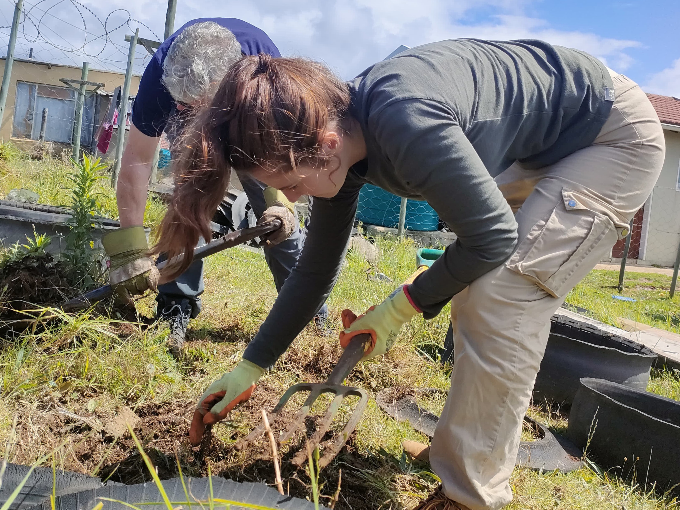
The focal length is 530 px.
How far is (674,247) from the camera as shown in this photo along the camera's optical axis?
12547mm

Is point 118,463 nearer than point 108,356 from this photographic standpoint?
Yes

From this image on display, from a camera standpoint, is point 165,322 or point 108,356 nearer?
point 108,356

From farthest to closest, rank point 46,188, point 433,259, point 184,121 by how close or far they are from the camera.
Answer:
point 46,188, point 433,259, point 184,121

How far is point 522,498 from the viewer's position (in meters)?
1.59

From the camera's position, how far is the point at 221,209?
17.7ft

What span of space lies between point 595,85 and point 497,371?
2.70 feet

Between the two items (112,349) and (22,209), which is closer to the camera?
(112,349)

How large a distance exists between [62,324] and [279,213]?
103 cm

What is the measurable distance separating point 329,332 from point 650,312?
158 inches

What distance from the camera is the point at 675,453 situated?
69.5 inches

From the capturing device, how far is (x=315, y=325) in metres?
2.81

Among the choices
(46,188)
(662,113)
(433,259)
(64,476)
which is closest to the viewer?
(64,476)

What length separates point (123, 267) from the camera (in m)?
2.13

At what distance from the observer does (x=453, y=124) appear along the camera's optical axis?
1186 mm

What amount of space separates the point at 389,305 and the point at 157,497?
784 millimetres

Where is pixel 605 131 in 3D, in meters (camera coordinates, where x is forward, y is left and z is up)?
(1.46, -0.74, 0.34)

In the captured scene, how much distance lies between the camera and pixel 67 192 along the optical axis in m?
4.50

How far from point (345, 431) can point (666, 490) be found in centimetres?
121

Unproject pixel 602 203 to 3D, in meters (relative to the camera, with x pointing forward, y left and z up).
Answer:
(1.40, -0.70, 0.14)

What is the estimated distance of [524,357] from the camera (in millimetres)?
1306

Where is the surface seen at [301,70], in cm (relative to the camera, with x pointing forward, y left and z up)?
(121, 9, 43)

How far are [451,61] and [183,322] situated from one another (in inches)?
73.0
